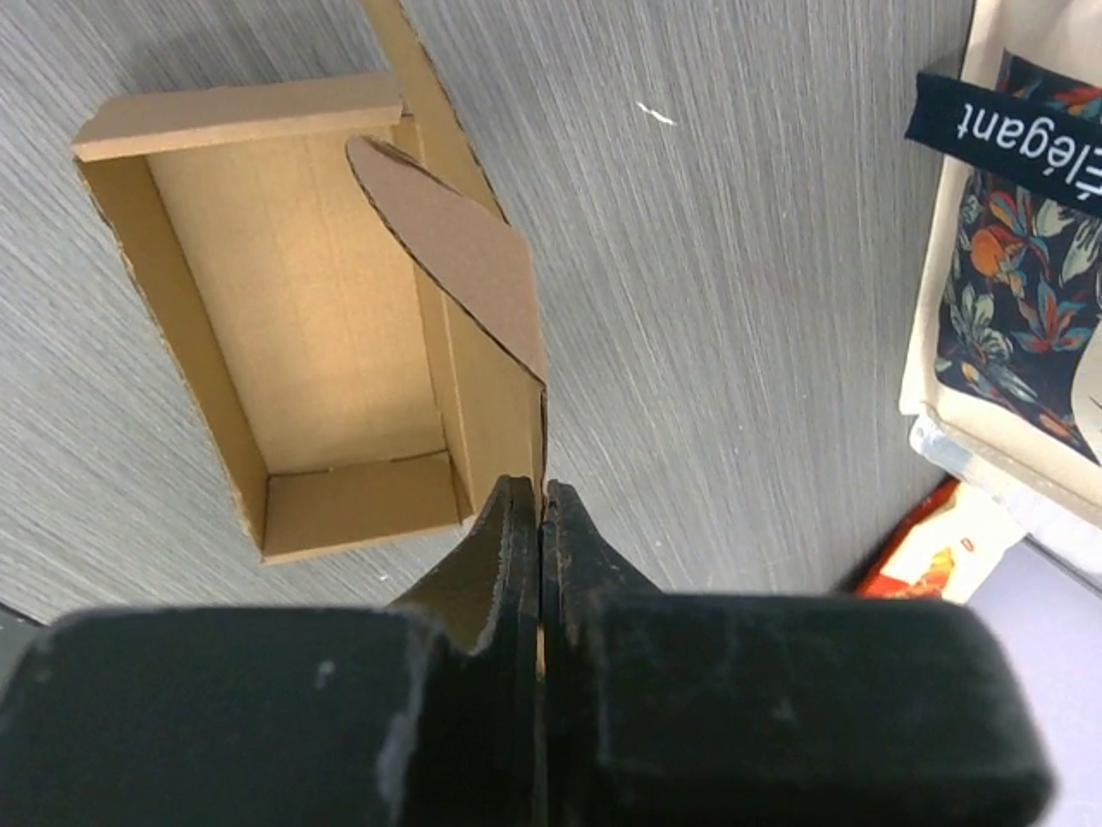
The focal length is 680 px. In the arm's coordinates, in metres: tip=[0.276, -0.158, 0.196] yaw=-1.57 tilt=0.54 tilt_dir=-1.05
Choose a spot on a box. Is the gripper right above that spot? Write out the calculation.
Box: at (341, 302)
Spot straight below the gripper: (346, 244)
Gap right in the picture ≈ -0.006 m
Gap up in the picture ≈ -0.025 m
Picture right, in the arm's axes = (cos(yaw), sin(yaw)) = (cos(-1.57), sin(-1.57)) = (0.001, -1.000)
Picture up, in the arm's axes = (-sin(yaw), cos(yaw)) = (1.000, 0.001)
Move = gap right × picture right + gap up × picture up = -0.006 × (0.001, -1.000) + (-0.025) × (1.000, 0.001) = (-0.025, 0.006) m
New position = tip + move = (0.276, -0.158) + (-0.025, 0.006) = (0.251, -0.152) m
Distance to move = √((-0.025)² + 0.006²) = 0.026 m
Lined up (within 0.02 m)? 0.026 ≥ 0.02, so no
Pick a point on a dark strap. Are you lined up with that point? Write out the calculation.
Dark strap: at (1035, 145)
Spot straight below the gripper: (346, 244)
Gap right in the picture ≈ 0.319 m
Gap up in the picture ≈ 0.021 m
Picture right, in the arm's axes = (cos(yaw), sin(yaw)) = (cos(-1.57), sin(-1.57)) = (0.001, -1.000)
Picture up, in the arm's axes = (-sin(yaw), cos(yaw)) = (1.000, 0.001)
Move = gap right × picture right + gap up × picture up = 0.319 × (0.001, -1.000) + 0.021 × (1.000, 0.001) = (0.021, -0.319) m
New position = tip + move = (0.276, -0.158) + (0.021, -0.319) = (0.297, -0.477) m
Distance to move = √(0.021² + (-0.319)²) = 0.320 m
Lined up (within 0.02 m)? 0.320 ≥ 0.02, so no
